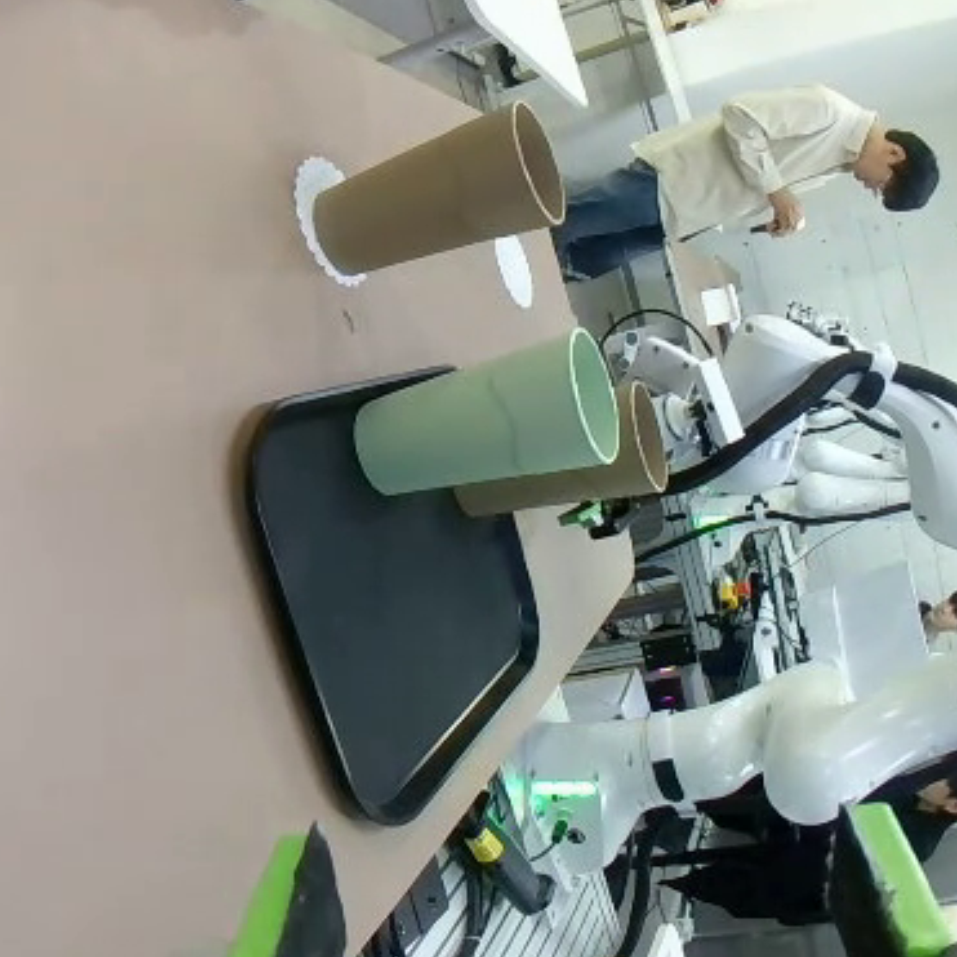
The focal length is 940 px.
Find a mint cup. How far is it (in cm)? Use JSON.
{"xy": [519, 414], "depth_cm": 55.3}
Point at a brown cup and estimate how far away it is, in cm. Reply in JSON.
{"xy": [481, 181], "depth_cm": 55.9}
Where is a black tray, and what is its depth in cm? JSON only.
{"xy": [398, 594], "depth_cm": 61.9}
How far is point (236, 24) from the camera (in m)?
0.554
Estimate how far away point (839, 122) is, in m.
2.435
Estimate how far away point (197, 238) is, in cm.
48.4
